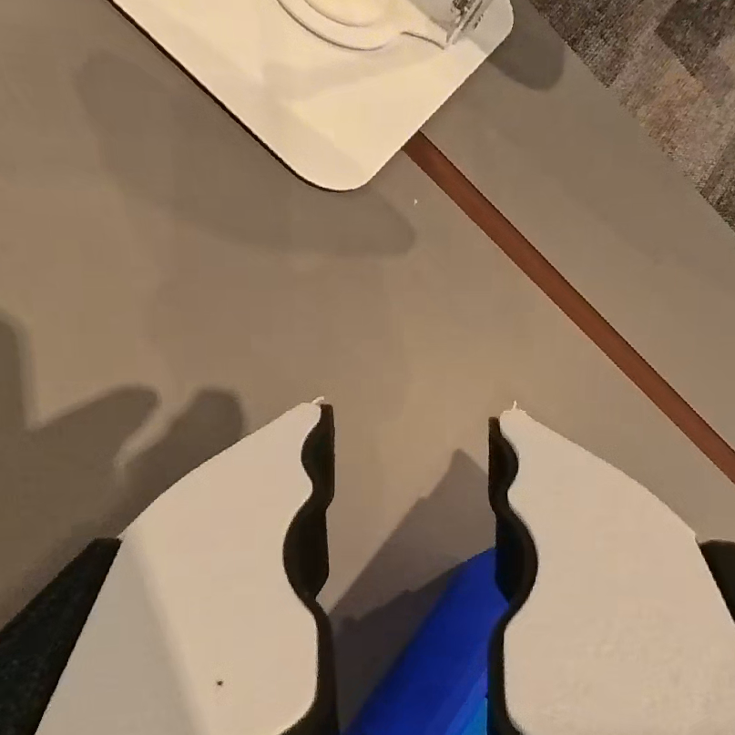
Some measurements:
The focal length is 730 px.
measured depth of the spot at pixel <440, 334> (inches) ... 15.1
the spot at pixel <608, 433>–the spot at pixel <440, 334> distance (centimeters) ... 11.6
